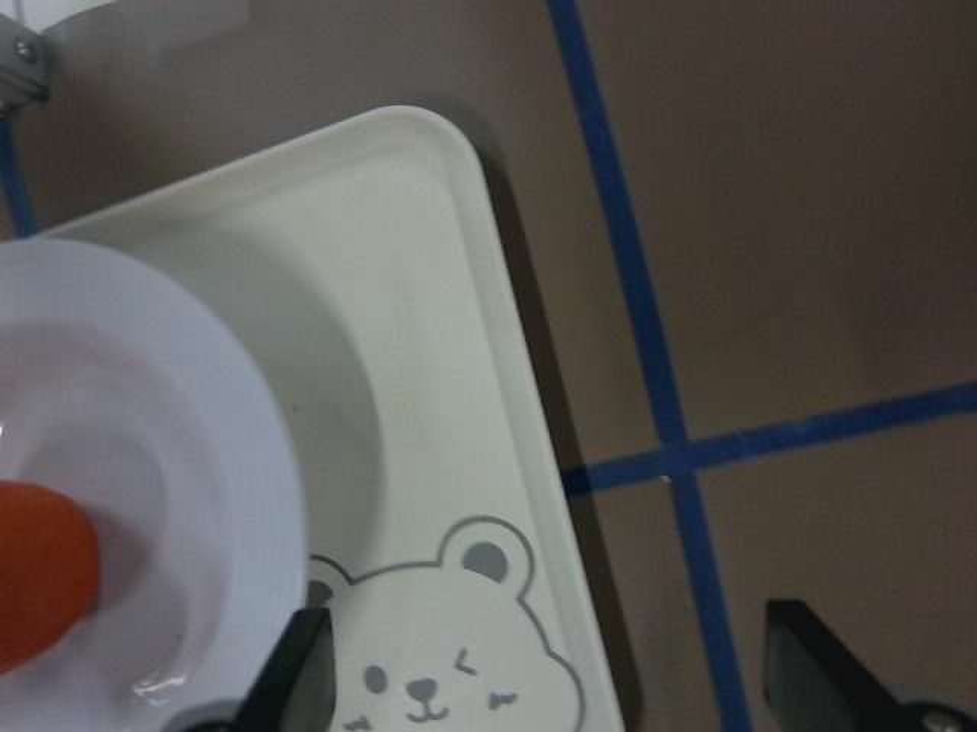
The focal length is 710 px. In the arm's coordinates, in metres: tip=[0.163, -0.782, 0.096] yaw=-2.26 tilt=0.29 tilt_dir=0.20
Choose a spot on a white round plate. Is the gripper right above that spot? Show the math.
White round plate: pixel (141, 412)
Going straight down, the gripper lands at: (586, 547)
Gap right in the image ≈ -0.177 m
Gap up in the image ≈ 0.051 m
Image right, in the arm's axes = (cos(yaw), sin(yaw)) = (cos(-2.26), sin(-2.26)) = (-0.636, -0.772)
Image up, in the arm's axes = (-sin(yaw), cos(yaw)) = (0.772, -0.636)
Move = gap right · image right + gap up · image up = -0.177 · (-0.636, -0.772) + 0.051 · (0.772, -0.636) = (0.152, 0.104) m
Target = tip + move = (0.163, -0.782) + (0.152, 0.104) = (0.315, -0.678) m
Distance to move = √(0.152² + 0.104²) = 0.184 m
Lined up (within 0.02 m)? 0.184 ≥ 0.02, so no
